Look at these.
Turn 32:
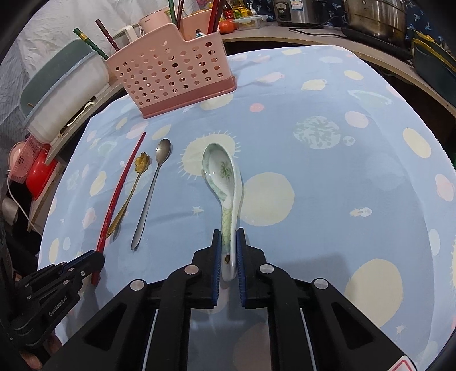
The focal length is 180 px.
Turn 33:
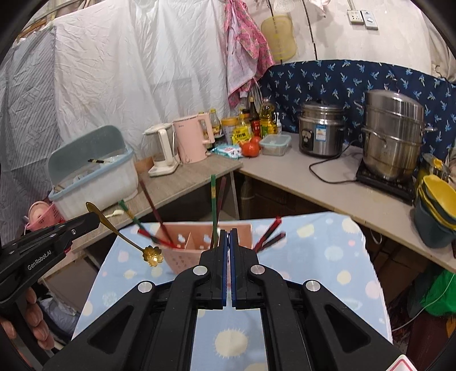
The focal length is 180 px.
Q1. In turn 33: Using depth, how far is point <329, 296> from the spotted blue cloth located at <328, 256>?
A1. 372 millimeters

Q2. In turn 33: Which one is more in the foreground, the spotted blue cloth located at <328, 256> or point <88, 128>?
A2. The spotted blue cloth located at <328, 256>

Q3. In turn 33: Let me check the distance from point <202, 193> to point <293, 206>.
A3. 648 millimeters

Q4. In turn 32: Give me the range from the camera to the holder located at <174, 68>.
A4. 210 millimeters

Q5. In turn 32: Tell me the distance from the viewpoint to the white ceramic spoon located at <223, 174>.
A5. 159 millimeters

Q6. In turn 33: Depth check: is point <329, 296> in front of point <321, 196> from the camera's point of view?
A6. Yes

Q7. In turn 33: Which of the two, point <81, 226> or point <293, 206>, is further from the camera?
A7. Point <293, 206>

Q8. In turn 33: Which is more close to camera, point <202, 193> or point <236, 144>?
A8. Point <236, 144>

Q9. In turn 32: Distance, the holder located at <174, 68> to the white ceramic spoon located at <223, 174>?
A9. 195 millimeters

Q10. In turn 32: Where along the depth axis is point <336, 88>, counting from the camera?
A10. 185 millimeters

